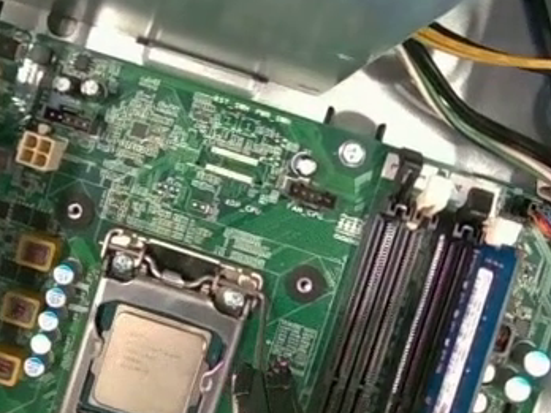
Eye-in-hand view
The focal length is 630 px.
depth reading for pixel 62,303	18.9 cm.
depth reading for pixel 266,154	19.7 cm.
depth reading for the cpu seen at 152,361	19.4 cm.
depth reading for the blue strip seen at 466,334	18.4 cm.
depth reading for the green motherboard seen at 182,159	19.5 cm.
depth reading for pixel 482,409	19.5 cm.
